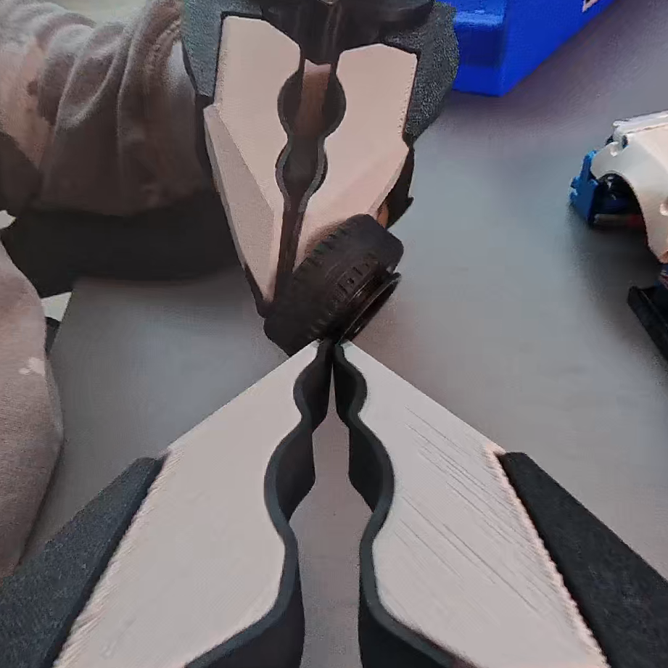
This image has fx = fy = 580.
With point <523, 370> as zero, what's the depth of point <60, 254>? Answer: The difference in camera distance, point <60, 254> minus point <523, 370>, is 10.6 centimeters.
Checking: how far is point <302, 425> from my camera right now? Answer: From the viewpoint of this photo, point <302, 425> is 10.1 centimeters away.
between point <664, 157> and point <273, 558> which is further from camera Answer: For point <664, 157> versus point <273, 558>, the deeper object is point <664, 157>.
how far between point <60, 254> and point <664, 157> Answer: Measured in 3D, the distance from point <60, 254> to point <664, 157> is 30.9 centimeters.
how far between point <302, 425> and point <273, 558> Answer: Point <302, 425> and point <273, 558> are 3.0 centimeters apart.
